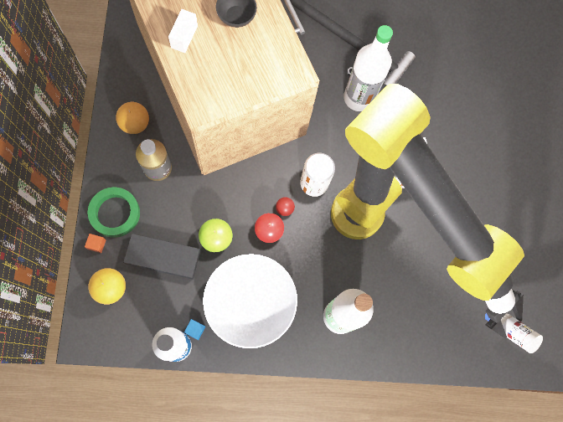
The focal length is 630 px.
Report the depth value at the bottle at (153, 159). Depth: 133 centimeters.
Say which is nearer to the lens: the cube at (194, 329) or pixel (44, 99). That's the cube at (194, 329).
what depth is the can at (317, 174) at I'd say 133 centimeters.
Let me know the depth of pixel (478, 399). 227 centimeters from the camera.
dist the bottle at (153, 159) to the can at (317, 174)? I'd say 35 centimeters.
